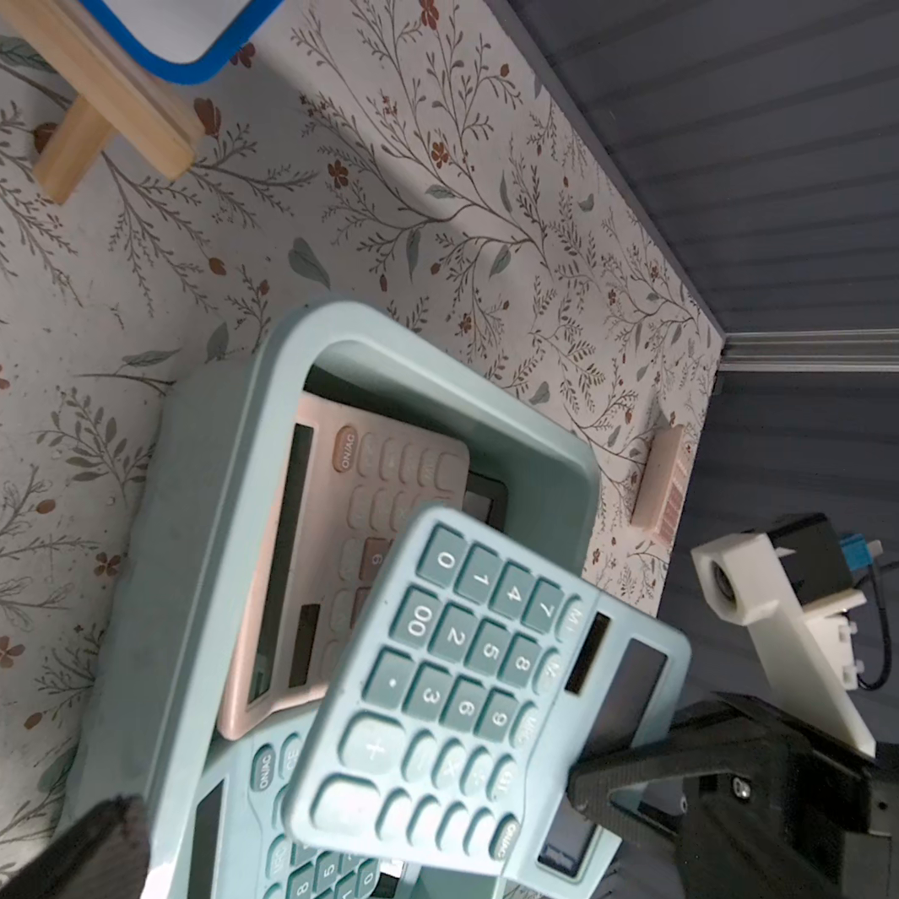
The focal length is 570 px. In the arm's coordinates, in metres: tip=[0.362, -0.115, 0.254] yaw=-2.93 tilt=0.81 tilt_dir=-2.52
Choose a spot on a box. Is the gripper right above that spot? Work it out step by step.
Box: at (200, 562)
Going straight down, the gripper lands at: (49, 556)
Gap right in the picture ≈ 0.012 m
Gap up in the picture ≈ 0.021 m
Picture right, in the arm's axes = (cos(yaw), sin(yaw)) = (cos(-2.93), sin(-2.93)) = (-0.978, -0.210)
Picture up, in the arm's axes = (-sin(yaw), cos(yaw)) = (0.210, -0.978)
Move = gap right * picture right + gap up * picture up = 0.012 * (-0.978, -0.210) + 0.021 * (0.210, -0.978) = (-0.007, -0.023) m
Goal = tip + move = (0.362, -0.115) + (-0.007, -0.023) = (0.355, -0.138) m
Length of the move = sqrt((-0.007)^2 + (-0.023)^2) = 0.024 m
Lined up (within 0.02 m)? 0.024 >= 0.02, so no
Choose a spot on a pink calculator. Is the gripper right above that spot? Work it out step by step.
Pink calculator: at (350, 526)
Going straight down, the gripper lands at: (49, 556)
Gap right in the picture ≈ 0.087 m
Gap up in the picture ≈ 0.017 m
Picture right, in the arm's axes = (cos(yaw), sin(yaw)) = (cos(-2.93), sin(-2.93)) = (-0.978, -0.210)
Picture up, in the arm's axes = (-sin(yaw), cos(yaw)) = (0.210, -0.978)
Move = gap right * picture right + gap up * picture up = 0.087 * (-0.978, -0.210) + 0.017 * (0.210, -0.978) = (-0.082, -0.035) m
Goal = tip + move = (0.362, -0.115) + (-0.082, -0.035) = (0.280, -0.150) m
Length of the move = sqrt((-0.082)^2 + (-0.035)^2) = 0.089 m
Lined up (within 0.02 m)? 0.089 >= 0.02, so no
